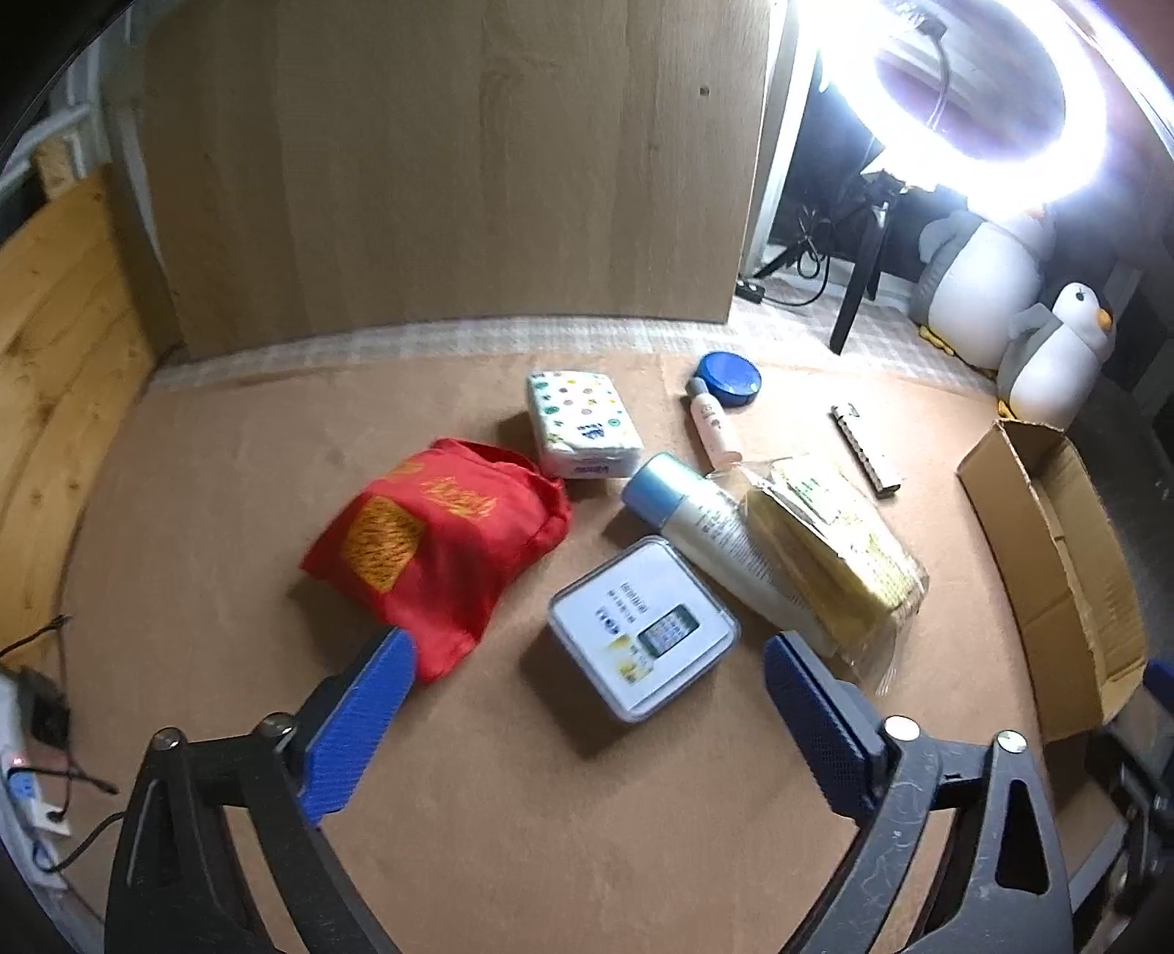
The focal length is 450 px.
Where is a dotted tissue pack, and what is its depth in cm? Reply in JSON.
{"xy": [582, 422], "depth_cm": 24.6}
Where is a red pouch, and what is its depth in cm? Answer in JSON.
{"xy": [439, 543], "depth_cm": 19.2}
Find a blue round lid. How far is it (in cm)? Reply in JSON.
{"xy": [728, 376], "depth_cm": 31.2}
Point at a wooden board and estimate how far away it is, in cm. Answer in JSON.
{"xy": [456, 169], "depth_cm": 26.4}
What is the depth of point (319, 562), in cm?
20.2
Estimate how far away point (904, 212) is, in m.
0.369
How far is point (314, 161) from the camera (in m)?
0.232
